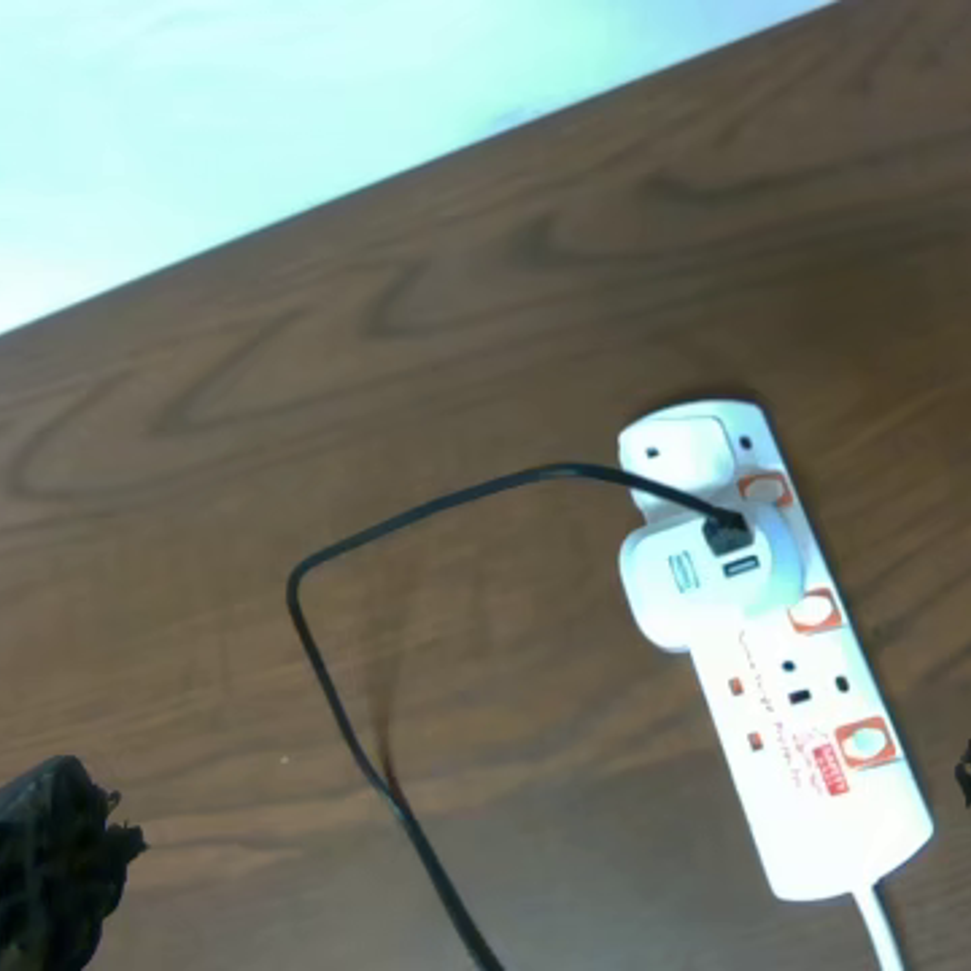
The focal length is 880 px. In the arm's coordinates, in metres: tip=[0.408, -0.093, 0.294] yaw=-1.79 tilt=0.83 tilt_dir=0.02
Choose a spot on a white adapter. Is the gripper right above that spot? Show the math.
White adapter: pixel (737, 597)
Going straight down, the gripper lands at: (688, 820)
Gap right in the image ≈ 0.028 m
Gap up in the image ≈ 0.079 m
Image right, in the arm's axes = (cos(yaw), sin(yaw)) = (cos(-1.79), sin(-1.79)) = (-0.217, -0.976)
Image up, in the arm's axes = (-sin(yaw), cos(yaw)) = (0.976, -0.217)
Move = gap right × image right + gap up × image up = 0.028 × (-0.217, -0.976) + 0.079 × (0.976, -0.217) = (0.071, -0.044) m
Target = tip + move = (0.408, -0.093) + (0.071, -0.044) = (0.479, -0.137) m
Length of the move = √(0.071² + (-0.044)²) = 0.084 m
Lined up (within 0.02 m)? 0.084 ≥ 0.02, so no
